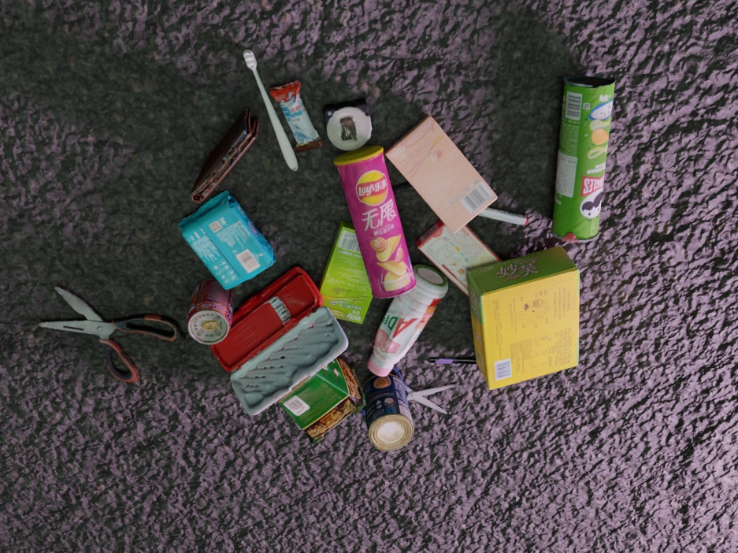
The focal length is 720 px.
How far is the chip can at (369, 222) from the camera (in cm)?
103.9
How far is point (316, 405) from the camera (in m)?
1.099
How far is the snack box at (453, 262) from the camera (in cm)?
112.8
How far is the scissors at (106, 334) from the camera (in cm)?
114.3
